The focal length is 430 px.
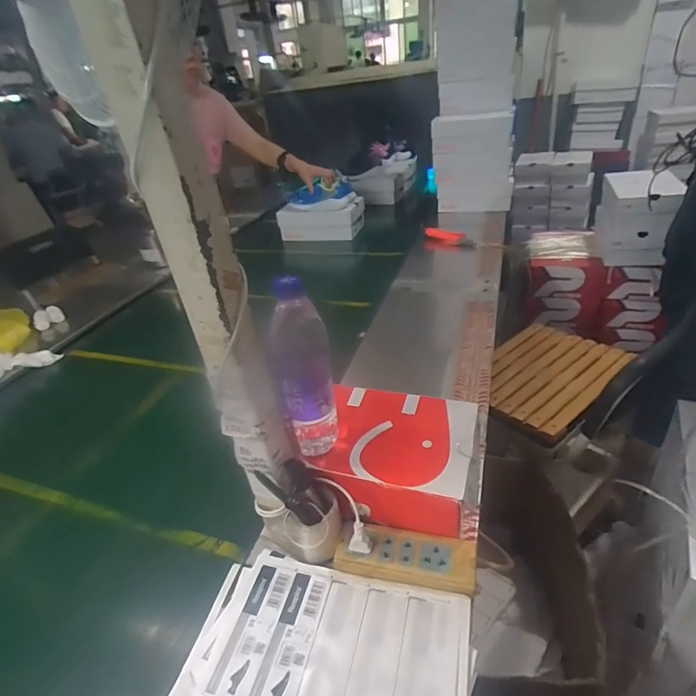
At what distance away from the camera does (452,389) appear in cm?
74.9

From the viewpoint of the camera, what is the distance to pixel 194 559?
575mm

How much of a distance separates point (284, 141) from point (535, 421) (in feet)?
6.006

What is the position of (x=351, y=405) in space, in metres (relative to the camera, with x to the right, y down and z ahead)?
(0.005, 0.082, 0.613)

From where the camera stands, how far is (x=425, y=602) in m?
0.448

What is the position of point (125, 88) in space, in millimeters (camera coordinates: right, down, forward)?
(-144, -167, 277)

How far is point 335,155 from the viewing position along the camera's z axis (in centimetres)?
215.1

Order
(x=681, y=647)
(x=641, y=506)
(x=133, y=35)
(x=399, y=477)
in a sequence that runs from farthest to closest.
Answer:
(x=641, y=506)
(x=681, y=647)
(x=399, y=477)
(x=133, y=35)

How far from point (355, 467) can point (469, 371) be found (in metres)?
0.362

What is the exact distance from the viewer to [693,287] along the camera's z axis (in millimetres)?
1130

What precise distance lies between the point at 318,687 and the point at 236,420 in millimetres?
260

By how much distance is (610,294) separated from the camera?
55.32 inches

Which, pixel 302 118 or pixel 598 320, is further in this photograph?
pixel 302 118

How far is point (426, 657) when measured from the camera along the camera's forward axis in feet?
1.334

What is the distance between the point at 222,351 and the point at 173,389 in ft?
2.771

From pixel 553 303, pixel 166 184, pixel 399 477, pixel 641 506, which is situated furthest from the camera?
pixel 553 303

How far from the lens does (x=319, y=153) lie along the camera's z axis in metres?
2.149

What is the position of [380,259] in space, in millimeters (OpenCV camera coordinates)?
(123, -342, 1651)

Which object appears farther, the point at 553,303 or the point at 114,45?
the point at 553,303

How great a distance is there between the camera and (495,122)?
1.416 meters

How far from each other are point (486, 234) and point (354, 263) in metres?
0.495

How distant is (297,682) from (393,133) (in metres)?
2.279

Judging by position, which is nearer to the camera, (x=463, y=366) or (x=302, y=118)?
(x=463, y=366)
